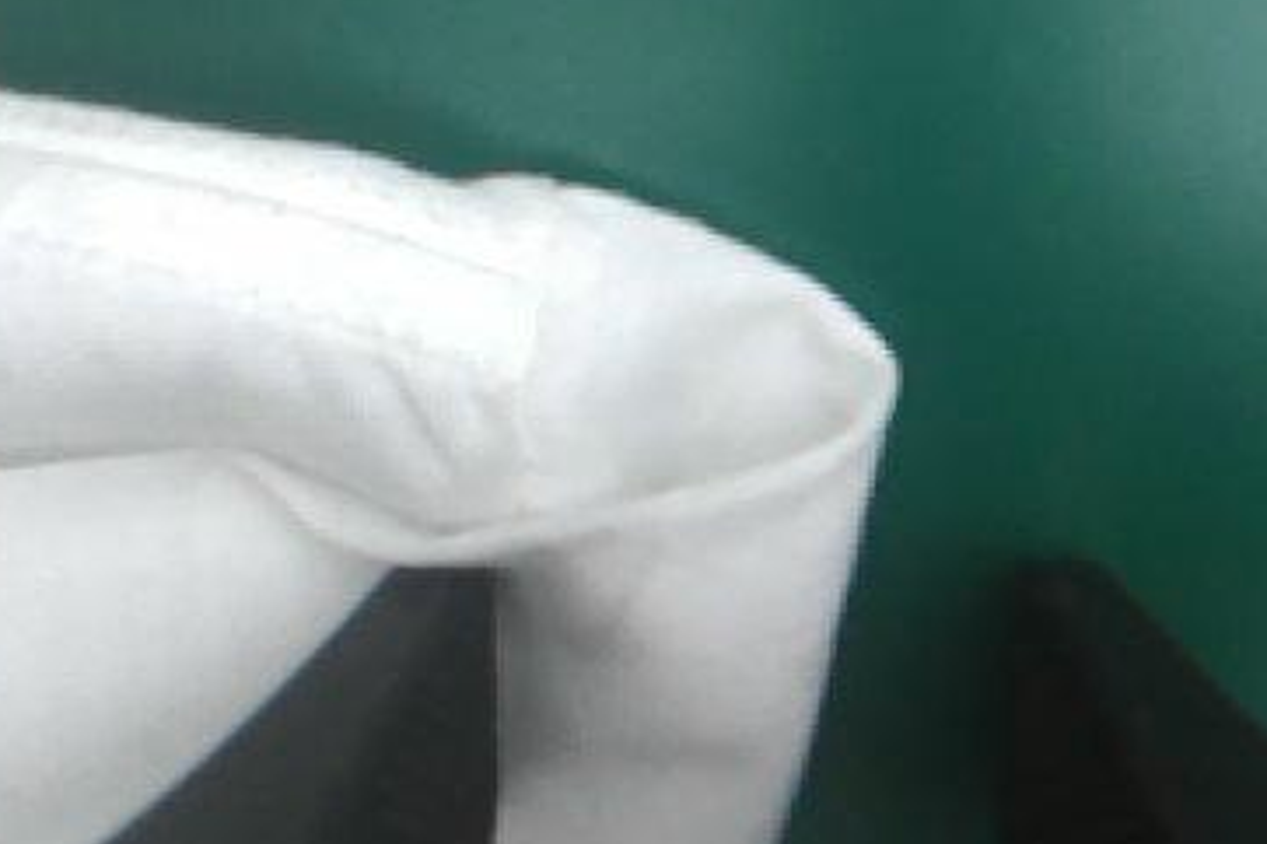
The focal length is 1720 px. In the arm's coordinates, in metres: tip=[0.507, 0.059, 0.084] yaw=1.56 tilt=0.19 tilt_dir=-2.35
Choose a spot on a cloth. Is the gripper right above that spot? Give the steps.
Cloth: at (40, 414)
Going straight down, the gripper lands at: (749, 682)
Offset right in the image: about -0.046 m
Offset up in the image: about 0.021 m
Image right, in the arm's axes = (cos(yaw), sin(yaw)) = (cos(1.56), sin(1.56)) = (0.011, 1.000)
Image up, in the arm's axes = (-sin(yaw), cos(yaw)) = (-1.000, 0.011)
Move = offset right * image right + offset up * image up = -0.046 * (0.011, 1.000) + 0.021 * (-1.000, 0.011) = (-0.022, -0.046) m
New position = tip + move = (0.507, 0.059) + (-0.022, -0.046) = (0.485, 0.013) m
Length of the move = sqrt((-0.022)^2 + (-0.046)^2) = 0.051 m
Lined up (within 0.02 m)? 0.051 >= 0.02, so no
